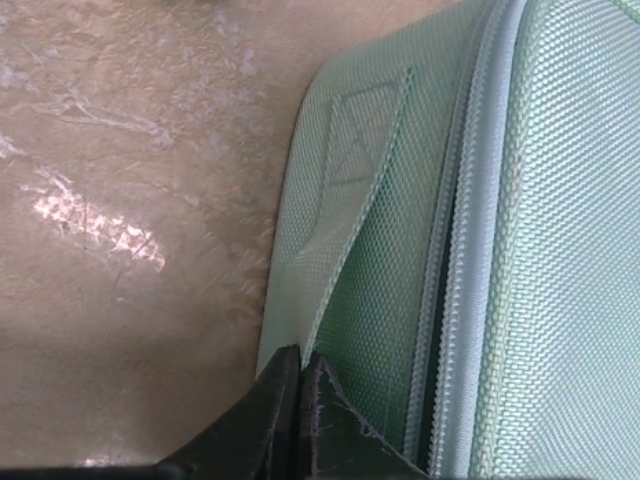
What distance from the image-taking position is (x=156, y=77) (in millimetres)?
167

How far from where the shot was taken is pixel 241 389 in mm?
182

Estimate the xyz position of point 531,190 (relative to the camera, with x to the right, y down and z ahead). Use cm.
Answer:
(4.6, -1.1, 11.5)

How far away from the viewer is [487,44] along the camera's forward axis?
0.119 meters

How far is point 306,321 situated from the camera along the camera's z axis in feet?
0.461

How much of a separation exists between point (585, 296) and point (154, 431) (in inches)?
5.15

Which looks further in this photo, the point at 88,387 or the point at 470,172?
the point at 88,387

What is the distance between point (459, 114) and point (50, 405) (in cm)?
13.4

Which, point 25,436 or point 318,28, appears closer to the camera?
point 25,436

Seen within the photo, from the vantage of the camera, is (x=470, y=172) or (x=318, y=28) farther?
(x=318, y=28)

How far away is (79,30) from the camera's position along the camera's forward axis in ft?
0.509

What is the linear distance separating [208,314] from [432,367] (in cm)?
8.5

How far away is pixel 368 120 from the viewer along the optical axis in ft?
0.498

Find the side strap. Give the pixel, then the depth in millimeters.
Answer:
(346, 201), 149 millimeters

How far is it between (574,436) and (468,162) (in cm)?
7.0

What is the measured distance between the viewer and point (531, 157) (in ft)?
0.377

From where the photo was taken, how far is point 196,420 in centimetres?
17.3

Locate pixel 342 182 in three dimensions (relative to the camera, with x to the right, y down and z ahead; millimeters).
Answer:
(6, -16, 155)
